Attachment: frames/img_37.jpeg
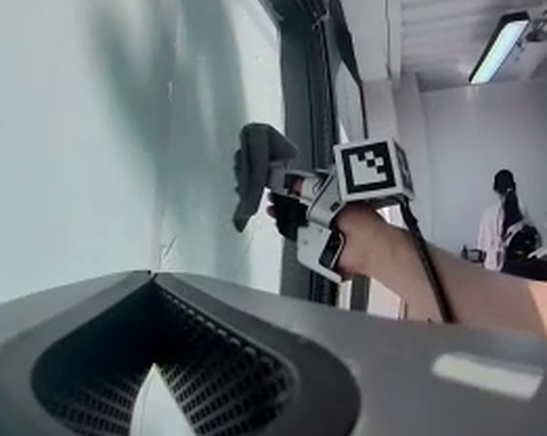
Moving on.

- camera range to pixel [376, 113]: 313.9 centimeters
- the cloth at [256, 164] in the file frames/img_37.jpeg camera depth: 41.7 centimeters
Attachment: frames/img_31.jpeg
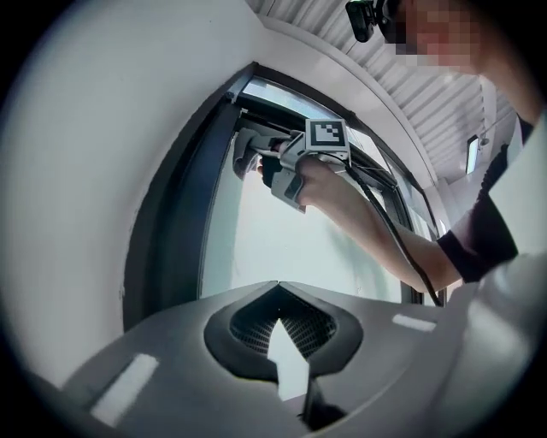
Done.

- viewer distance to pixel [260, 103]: 28.4 centimeters
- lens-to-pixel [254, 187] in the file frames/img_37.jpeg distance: 42.4 centimeters
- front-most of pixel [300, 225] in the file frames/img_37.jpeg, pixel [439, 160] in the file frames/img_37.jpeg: Pixel [300, 225] in the file frames/img_37.jpeg
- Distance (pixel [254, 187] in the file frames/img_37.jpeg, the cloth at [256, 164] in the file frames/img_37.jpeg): 3.0 centimeters
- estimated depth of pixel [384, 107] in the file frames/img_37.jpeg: 317.1 centimeters
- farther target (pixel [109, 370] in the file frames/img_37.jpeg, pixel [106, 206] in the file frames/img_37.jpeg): Pixel [106, 206] in the file frames/img_37.jpeg
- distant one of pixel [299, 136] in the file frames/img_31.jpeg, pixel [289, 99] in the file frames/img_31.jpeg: Pixel [289, 99] in the file frames/img_31.jpeg
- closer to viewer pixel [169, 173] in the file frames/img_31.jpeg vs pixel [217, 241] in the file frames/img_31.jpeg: Pixel [169, 173] in the file frames/img_31.jpeg
